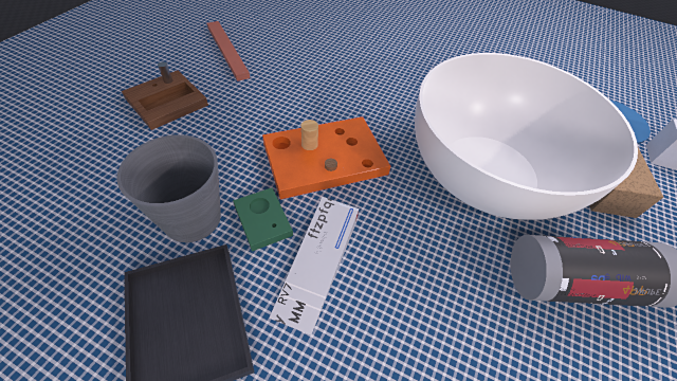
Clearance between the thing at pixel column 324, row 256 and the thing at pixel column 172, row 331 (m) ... 0.02
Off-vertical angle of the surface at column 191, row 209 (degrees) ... 9
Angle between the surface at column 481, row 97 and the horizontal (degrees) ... 59
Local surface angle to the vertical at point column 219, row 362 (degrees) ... 90
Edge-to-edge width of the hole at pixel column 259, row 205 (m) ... 0.02
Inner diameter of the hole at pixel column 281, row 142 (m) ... 0.02
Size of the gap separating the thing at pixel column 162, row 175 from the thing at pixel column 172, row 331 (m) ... 0.02
